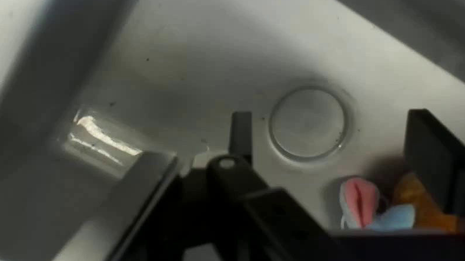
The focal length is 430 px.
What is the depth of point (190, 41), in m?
0.206
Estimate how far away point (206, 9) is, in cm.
20.1
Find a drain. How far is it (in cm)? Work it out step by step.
Location: (307, 119)
Opposite edges: (270, 124), (345, 124)
Size in the image = 345 - 270 = 75 px
True size ≈ 3.9 cm
Depth = focal length × true size / size in the image = 430 × 3.9 / 75 = 22.4 cm
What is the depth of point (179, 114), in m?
0.216
